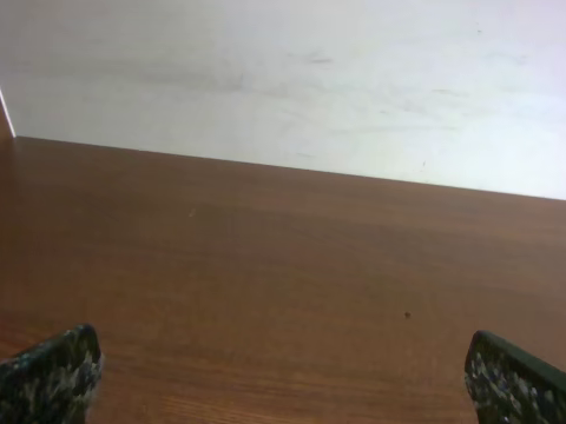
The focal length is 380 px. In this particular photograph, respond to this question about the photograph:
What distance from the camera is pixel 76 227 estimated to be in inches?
17.46

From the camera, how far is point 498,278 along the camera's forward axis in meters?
0.406

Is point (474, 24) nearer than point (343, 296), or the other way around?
point (343, 296)

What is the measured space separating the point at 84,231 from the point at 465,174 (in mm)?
544

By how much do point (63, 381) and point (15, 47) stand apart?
2.348ft

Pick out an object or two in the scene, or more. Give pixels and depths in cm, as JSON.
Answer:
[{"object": "pale wall", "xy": [324, 71], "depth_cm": 55.6}]

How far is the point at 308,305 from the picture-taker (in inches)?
13.93

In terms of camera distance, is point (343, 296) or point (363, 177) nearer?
point (343, 296)

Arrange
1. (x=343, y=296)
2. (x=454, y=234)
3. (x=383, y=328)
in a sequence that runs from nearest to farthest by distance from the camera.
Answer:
1. (x=383, y=328)
2. (x=343, y=296)
3. (x=454, y=234)

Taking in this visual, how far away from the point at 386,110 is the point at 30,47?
0.564 metres

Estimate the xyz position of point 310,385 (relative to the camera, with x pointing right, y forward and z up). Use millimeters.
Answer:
(21, 281, -128)

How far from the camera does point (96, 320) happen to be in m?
0.325

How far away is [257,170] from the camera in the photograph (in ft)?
2.032

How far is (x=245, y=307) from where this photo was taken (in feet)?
1.141

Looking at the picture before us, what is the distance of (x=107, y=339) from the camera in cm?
30.8

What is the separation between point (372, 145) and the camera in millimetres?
597

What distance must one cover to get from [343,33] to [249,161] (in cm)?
24.4

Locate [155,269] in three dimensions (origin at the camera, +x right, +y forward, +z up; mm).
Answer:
(-129, 388, -58)
